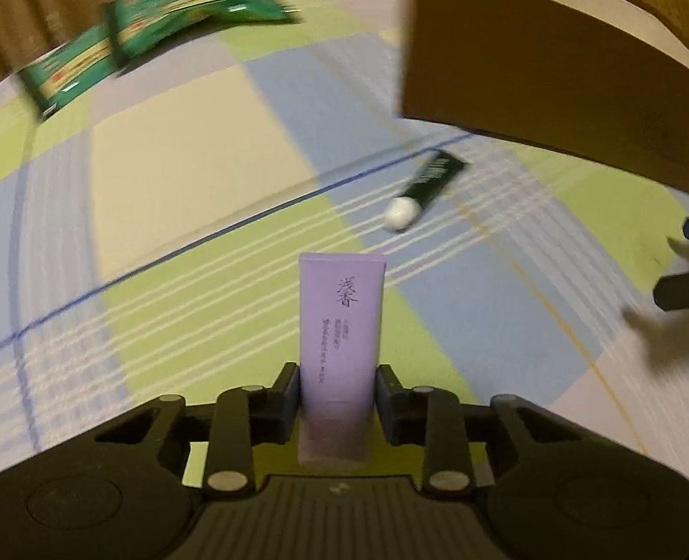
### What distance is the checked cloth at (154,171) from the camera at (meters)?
Close to 0.22 m.

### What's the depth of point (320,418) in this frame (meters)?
Somewhere near 0.13 m.

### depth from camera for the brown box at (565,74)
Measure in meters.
Maybe 0.19 m.

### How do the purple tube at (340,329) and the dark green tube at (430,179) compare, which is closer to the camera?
The purple tube, it seems.

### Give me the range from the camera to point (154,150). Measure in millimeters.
Depth: 230 mm.

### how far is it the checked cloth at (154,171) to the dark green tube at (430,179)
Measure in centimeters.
About 18 cm, straight-line.

